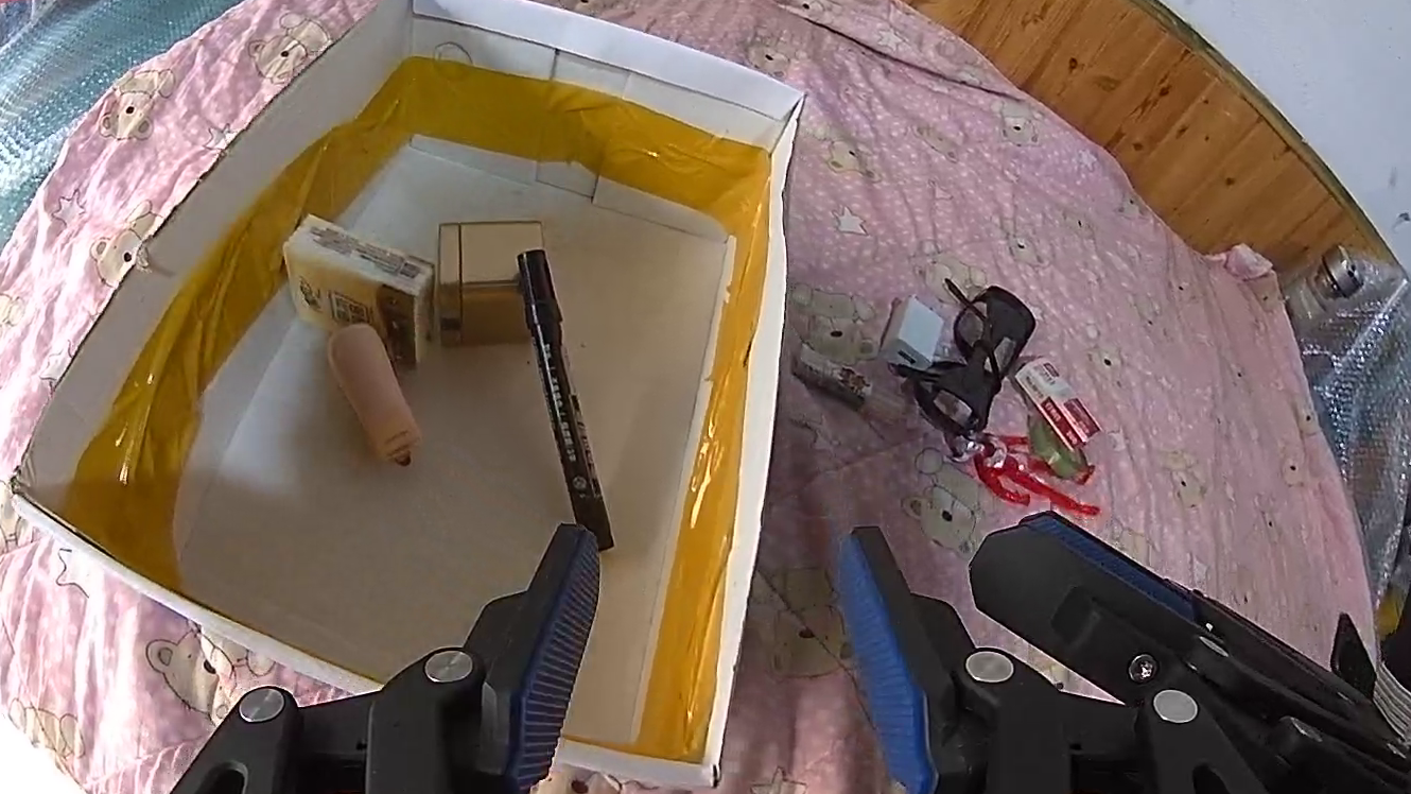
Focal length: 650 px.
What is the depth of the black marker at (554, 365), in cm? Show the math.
Real span ~ 13.0 cm
Endpoints: (528, 251), (595, 540)
Span in the image = sqrt((595 - 528)**2 + (540 - 251)**2) = 297 px
Distance = focal length * real span / span in the image = 650 * 13.0 / 297 = 28.5 cm
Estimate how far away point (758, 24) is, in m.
0.548
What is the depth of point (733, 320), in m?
0.317
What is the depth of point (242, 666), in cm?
19.9
